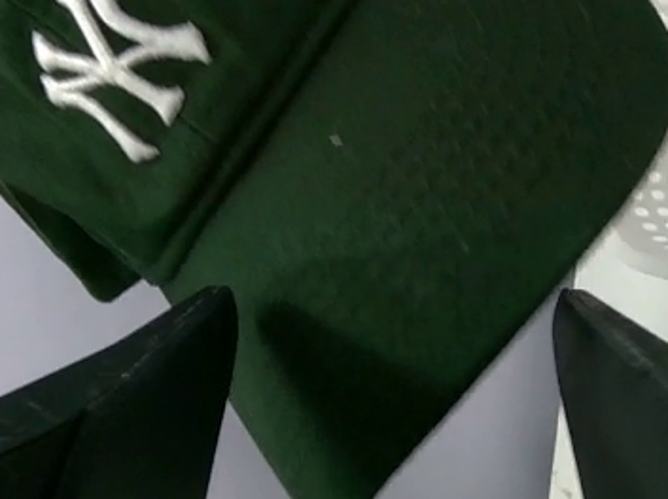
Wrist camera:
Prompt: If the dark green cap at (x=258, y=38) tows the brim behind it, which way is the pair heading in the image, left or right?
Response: Left

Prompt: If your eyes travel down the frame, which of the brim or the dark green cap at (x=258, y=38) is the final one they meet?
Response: The brim

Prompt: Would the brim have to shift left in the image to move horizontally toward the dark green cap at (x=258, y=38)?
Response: Yes

